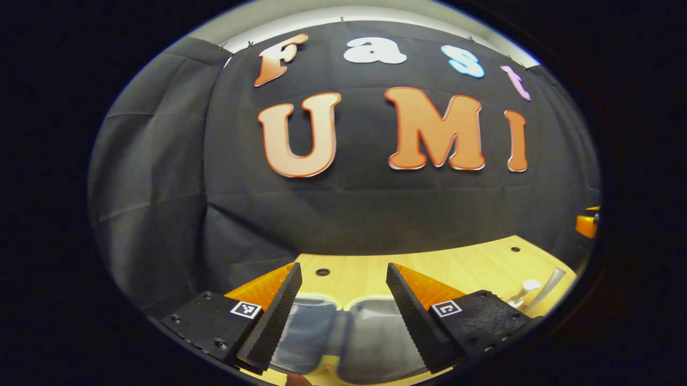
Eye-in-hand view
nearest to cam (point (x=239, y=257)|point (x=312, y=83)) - Point (x=312, y=83)
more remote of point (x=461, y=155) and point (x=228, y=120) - Point (x=228, y=120)
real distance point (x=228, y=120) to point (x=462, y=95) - 95.5 centimeters
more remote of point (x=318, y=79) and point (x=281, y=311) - Point (x=318, y=79)
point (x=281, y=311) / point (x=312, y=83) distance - 68.4 centimeters
